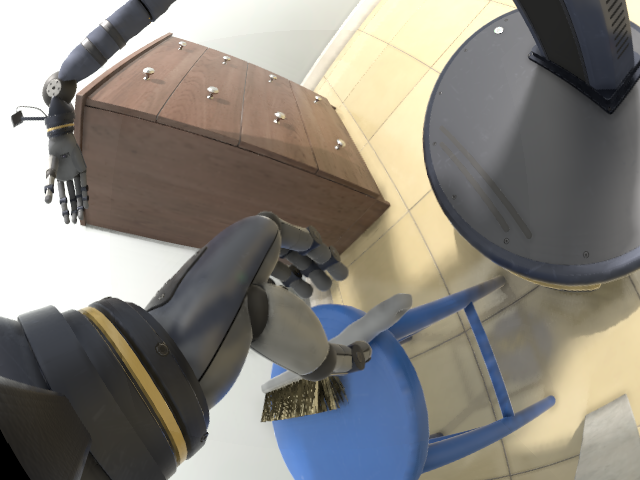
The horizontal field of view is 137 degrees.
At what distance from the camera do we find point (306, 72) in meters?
1.537

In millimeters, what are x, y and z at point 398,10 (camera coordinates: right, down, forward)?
(416, -1216, 1008)

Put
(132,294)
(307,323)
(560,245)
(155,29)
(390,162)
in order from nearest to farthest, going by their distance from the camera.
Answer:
(307,323), (560,245), (132,294), (390,162), (155,29)

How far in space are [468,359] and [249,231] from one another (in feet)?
2.111

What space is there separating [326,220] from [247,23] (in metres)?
1.347

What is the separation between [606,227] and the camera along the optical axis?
0.613 ft

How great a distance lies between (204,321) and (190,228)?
0.784 m

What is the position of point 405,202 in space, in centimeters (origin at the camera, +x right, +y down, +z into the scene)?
(27.3, -12.0, 82.1)

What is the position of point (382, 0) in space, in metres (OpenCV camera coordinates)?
(0.385, -1.476, 1.151)

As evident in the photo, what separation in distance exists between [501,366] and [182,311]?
0.651 meters

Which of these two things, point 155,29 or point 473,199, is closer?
point 473,199

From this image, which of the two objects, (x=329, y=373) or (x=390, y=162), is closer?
(x=329, y=373)

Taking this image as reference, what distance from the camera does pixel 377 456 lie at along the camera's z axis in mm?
194

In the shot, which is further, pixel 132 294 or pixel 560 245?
pixel 132 294

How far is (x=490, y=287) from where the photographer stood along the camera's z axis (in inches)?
17.93

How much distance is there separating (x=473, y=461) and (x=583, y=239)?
0.583 meters

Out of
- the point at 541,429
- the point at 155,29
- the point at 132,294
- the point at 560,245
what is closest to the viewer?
the point at 560,245

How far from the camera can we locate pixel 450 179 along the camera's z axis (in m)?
0.407

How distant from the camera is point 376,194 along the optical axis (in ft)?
2.680

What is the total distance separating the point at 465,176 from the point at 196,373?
0.440 metres

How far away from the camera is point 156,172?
0.579 meters

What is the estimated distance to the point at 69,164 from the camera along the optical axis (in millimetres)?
336

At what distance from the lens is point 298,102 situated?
982 mm
